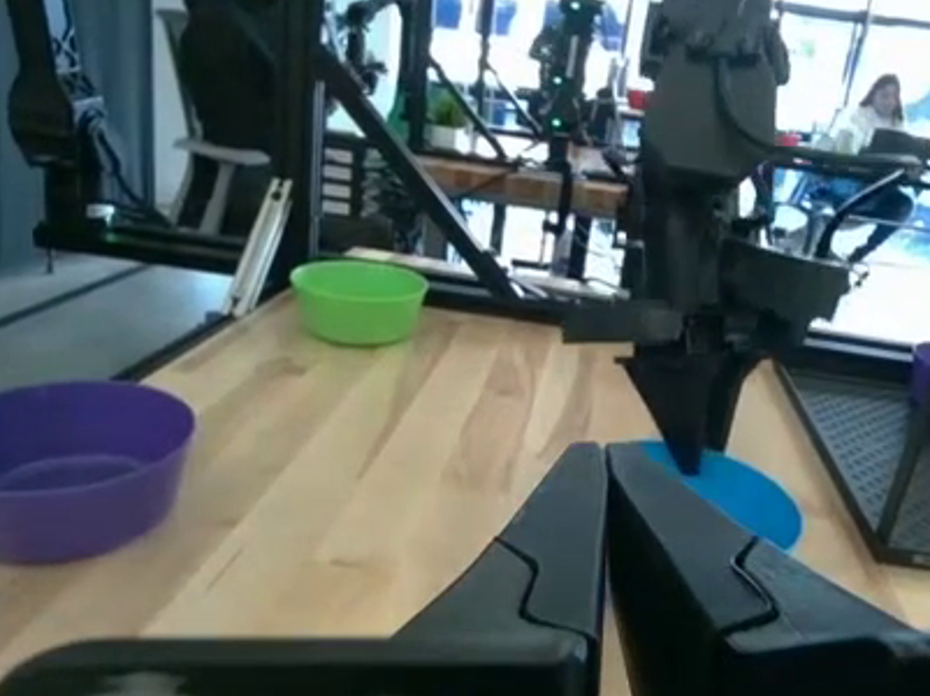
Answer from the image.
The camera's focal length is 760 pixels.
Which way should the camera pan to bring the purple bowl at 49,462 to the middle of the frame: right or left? left
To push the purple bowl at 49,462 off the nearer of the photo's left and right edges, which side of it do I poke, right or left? right
